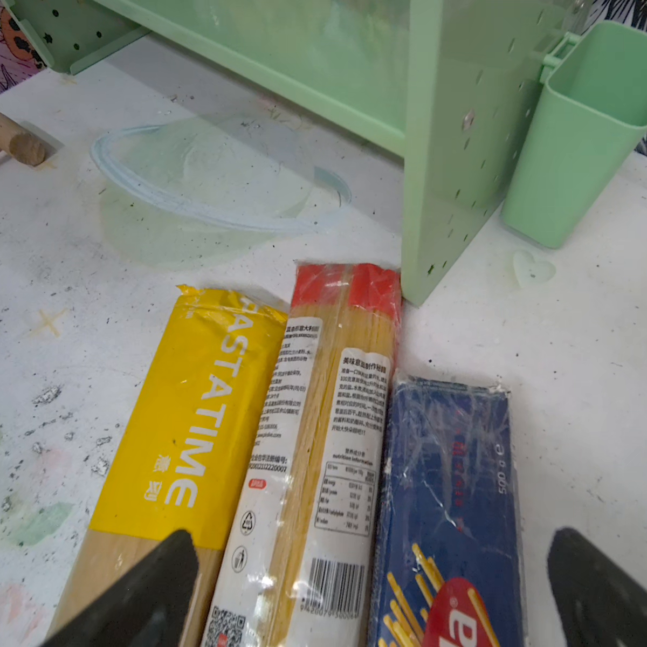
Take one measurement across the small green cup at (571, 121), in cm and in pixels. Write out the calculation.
Real span ~ 5.7 cm
Edges: (538, 100), (626, 156)
Span in pixels = sqrt((626 - 538)**2 + (156 - 100)**2) = 104 px
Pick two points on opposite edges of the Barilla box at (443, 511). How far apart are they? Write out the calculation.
Real span ~ 6.8 cm
Edges: (379, 511), (516, 511)
Span in pixels = 516 - 379 = 137 px
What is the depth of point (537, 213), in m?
0.26
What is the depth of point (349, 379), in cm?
21.2
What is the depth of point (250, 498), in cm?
19.1
